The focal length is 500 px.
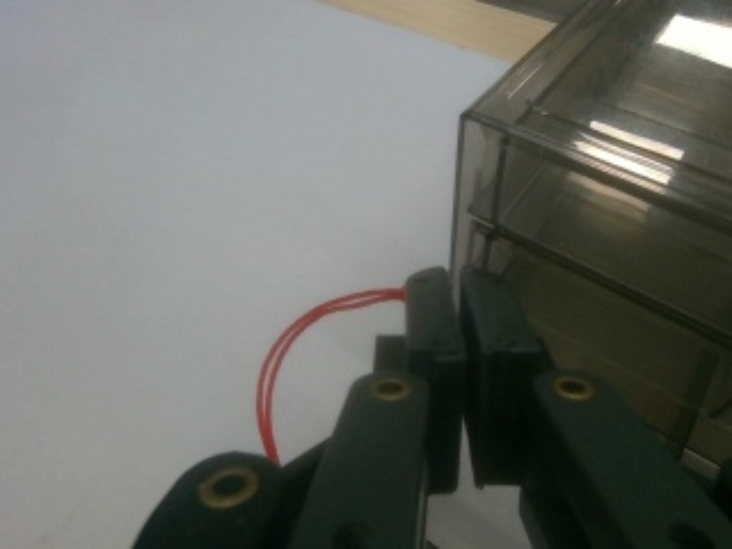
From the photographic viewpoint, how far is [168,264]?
23.2 cm

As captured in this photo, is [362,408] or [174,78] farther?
[174,78]

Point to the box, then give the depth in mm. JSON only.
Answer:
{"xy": [701, 207], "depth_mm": 87}

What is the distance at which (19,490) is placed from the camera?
180 mm

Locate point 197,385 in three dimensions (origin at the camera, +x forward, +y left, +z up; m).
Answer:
(0.195, 0.064, -0.042)

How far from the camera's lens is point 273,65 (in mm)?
318

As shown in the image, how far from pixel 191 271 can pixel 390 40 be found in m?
0.203

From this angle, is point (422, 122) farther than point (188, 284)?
Yes

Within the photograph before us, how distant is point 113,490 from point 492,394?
158 millimetres

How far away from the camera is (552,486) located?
0.064m

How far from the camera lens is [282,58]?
322 millimetres

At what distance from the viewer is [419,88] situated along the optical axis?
0.293m

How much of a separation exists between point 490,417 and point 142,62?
0.344 metres

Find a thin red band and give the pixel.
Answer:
(291, 339)

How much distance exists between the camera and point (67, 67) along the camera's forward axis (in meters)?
0.335

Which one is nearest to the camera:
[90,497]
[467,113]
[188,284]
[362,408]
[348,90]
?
[362,408]

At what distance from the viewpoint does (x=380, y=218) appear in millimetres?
236

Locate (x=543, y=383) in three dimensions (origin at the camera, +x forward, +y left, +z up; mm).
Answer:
(68, -25, -15)

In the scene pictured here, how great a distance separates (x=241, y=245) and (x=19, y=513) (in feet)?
0.409
